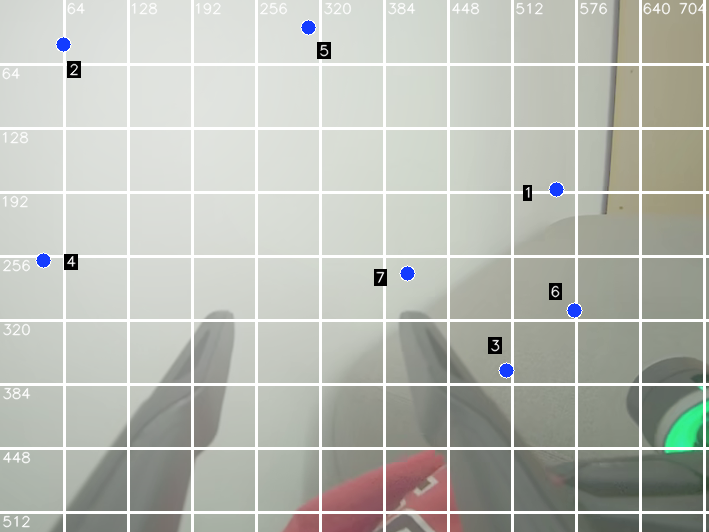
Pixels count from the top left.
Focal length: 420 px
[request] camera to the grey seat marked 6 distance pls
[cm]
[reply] About 73.4 centimeters
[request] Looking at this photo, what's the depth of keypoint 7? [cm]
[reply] About 81.3 centimeters
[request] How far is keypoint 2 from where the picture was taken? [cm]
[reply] About 37.1 centimeters
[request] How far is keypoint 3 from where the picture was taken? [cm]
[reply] About 59.3 centimeters
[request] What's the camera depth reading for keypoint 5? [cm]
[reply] About 57.0 centimeters
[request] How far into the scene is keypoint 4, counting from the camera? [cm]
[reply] About 38.5 centimeters
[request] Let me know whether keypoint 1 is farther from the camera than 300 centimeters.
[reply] No
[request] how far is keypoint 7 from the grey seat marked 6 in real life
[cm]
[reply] About 28.5 centimeters
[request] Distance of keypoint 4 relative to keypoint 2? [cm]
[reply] About 20.6 centimeters
